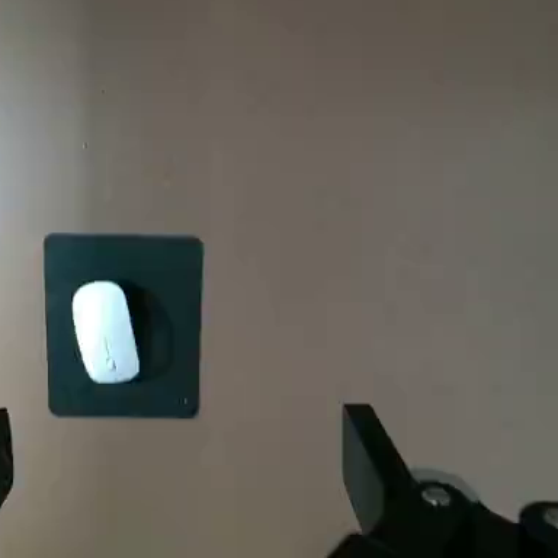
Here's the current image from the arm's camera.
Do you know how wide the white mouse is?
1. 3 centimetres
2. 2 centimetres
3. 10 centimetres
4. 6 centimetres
4

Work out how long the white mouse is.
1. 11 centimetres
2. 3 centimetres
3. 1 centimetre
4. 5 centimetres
1

